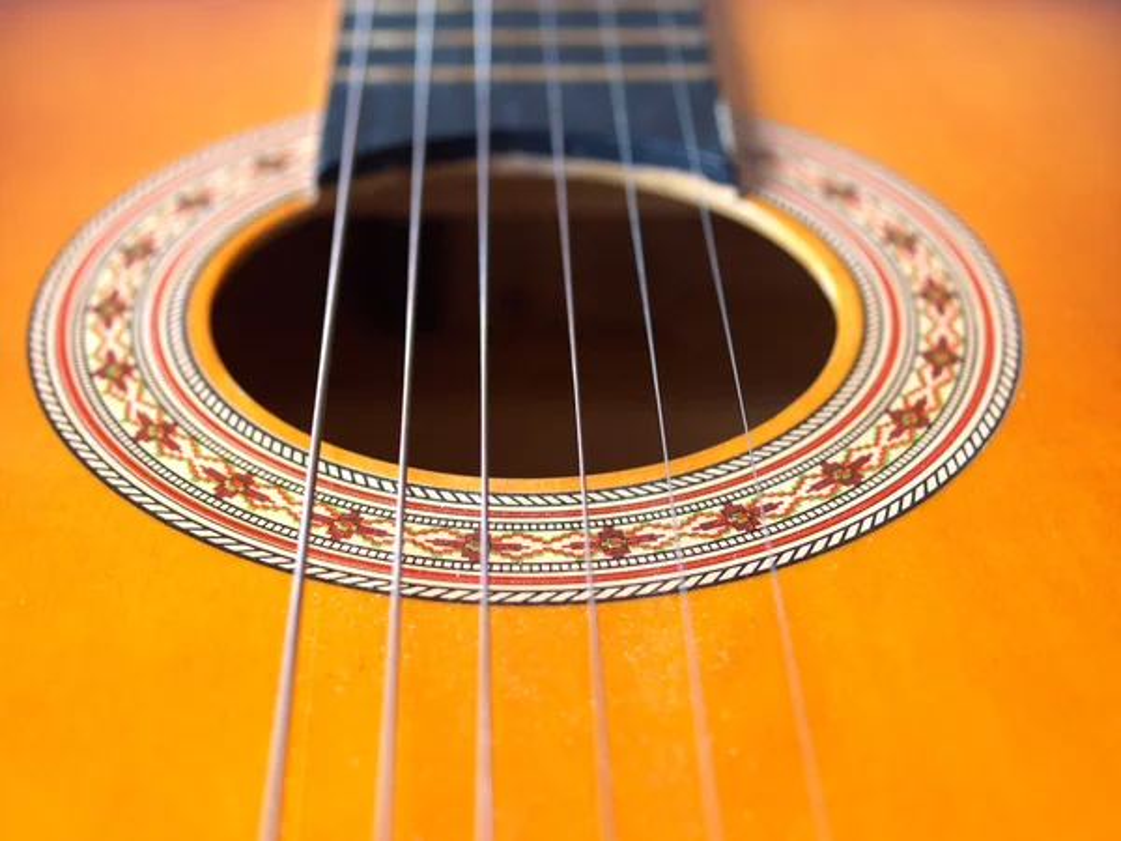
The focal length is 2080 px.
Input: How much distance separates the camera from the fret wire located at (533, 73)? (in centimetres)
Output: Estimated at 32.6 cm.
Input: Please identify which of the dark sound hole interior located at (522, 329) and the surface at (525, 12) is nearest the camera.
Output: That would be the dark sound hole interior located at (522, 329).
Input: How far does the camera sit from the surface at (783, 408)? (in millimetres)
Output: Depth: 272 mm.
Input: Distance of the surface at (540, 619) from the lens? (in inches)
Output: 9.7 in.
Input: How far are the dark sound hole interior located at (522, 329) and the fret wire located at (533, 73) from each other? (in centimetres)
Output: Roughly 5.5 cm in a straight line.
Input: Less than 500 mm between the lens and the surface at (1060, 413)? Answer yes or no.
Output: Yes.
